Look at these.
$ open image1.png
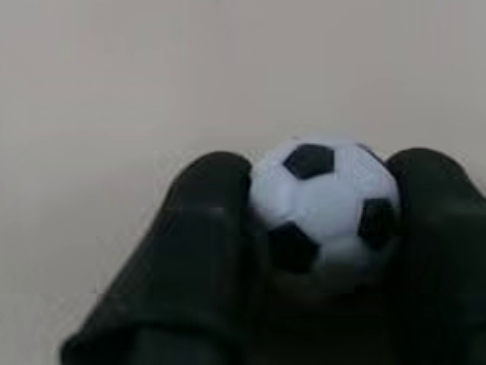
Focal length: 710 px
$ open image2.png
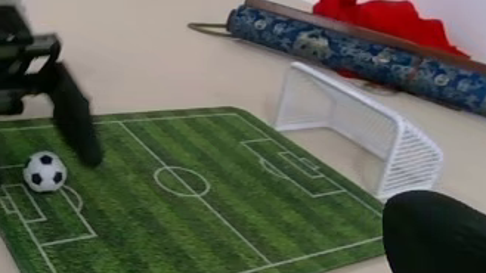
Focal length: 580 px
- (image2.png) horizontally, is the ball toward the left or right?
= left
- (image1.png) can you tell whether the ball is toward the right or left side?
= right
